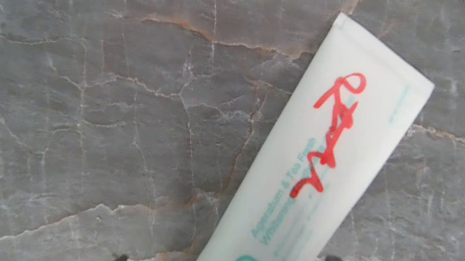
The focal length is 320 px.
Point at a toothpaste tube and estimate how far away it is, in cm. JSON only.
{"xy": [294, 183], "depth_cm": 11.2}
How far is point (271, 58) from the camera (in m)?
0.13
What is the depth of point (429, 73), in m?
0.14
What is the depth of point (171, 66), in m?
0.13
